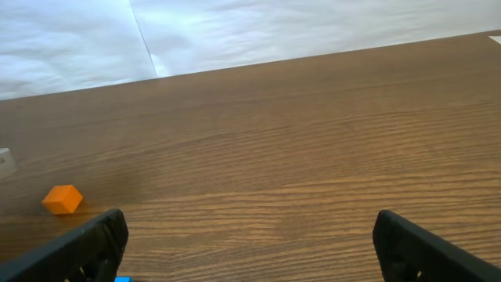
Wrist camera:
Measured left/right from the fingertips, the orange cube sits 0.237 meters to the left.
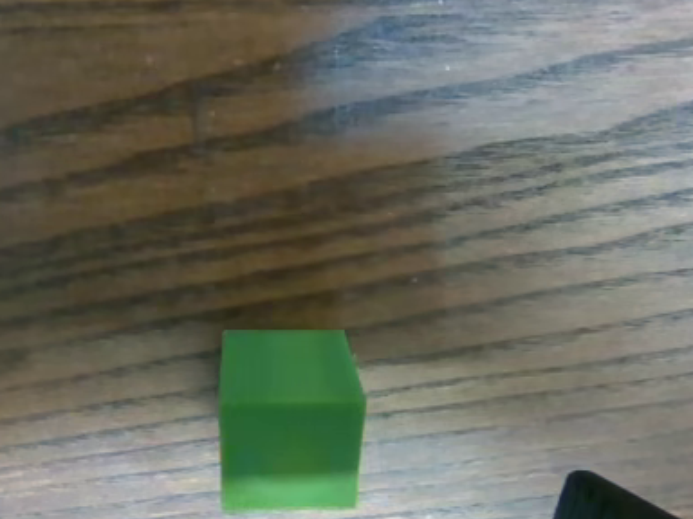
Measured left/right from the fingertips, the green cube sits 0.003 meters to the right.
